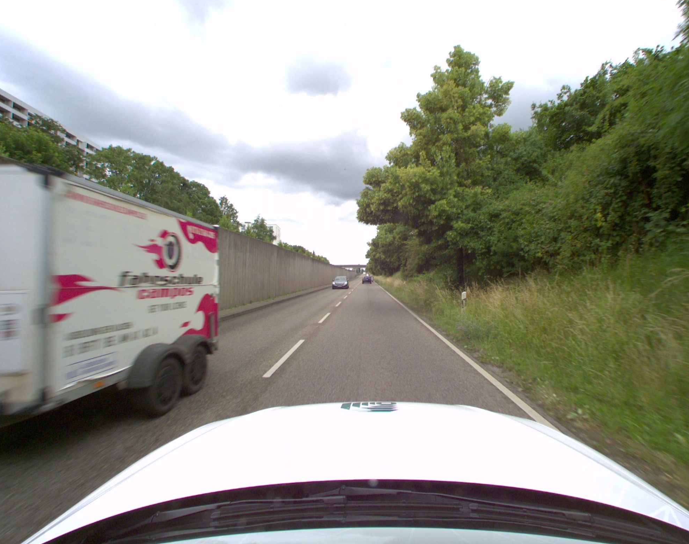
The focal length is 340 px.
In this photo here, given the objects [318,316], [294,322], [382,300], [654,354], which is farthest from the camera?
[382,300]

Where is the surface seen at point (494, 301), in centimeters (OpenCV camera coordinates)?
(369, 71, 809)

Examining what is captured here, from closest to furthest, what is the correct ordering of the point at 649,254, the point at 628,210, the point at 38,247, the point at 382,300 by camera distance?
the point at 38,247
the point at 649,254
the point at 628,210
the point at 382,300

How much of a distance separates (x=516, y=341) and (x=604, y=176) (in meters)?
5.11

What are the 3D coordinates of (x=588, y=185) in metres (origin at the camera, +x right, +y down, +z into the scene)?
(6.54, -2.29, 8.70)

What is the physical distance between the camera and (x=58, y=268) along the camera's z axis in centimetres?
363

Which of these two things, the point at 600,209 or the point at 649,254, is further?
the point at 600,209

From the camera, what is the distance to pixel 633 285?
573cm

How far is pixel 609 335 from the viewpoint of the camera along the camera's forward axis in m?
4.63

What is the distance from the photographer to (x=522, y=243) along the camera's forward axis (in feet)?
33.7

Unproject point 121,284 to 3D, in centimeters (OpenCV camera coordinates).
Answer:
(-226, 13, 361)

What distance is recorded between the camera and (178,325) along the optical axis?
4.64 m

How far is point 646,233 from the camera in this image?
6.57 metres

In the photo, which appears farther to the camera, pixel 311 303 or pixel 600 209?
pixel 311 303

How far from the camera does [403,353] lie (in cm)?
650

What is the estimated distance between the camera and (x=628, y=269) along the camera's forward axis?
6.09m

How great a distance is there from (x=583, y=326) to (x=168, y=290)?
20.5 ft

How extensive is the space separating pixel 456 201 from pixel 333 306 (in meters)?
7.71

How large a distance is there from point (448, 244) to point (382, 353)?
8.06m

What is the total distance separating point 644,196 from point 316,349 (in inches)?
325

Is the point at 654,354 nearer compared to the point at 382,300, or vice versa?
the point at 654,354

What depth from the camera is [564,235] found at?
8.25 meters

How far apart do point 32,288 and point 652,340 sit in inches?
290
